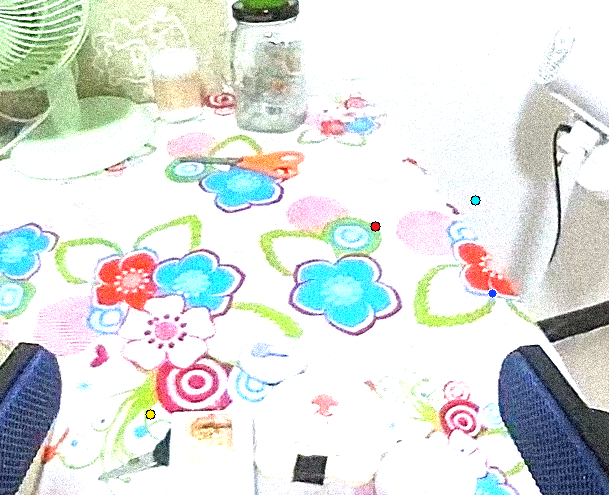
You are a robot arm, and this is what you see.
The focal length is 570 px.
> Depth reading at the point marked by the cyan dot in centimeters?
Approximately 94.3 centimetres.
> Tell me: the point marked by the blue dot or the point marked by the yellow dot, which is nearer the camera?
The point marked by the yellow dot.
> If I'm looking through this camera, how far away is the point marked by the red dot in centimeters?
Approximately 48.2 centimetres.
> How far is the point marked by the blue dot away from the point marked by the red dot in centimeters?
Approximately 12.1 centimetres.
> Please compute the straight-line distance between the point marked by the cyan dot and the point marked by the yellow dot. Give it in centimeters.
Approximately 74.6 centimetres.
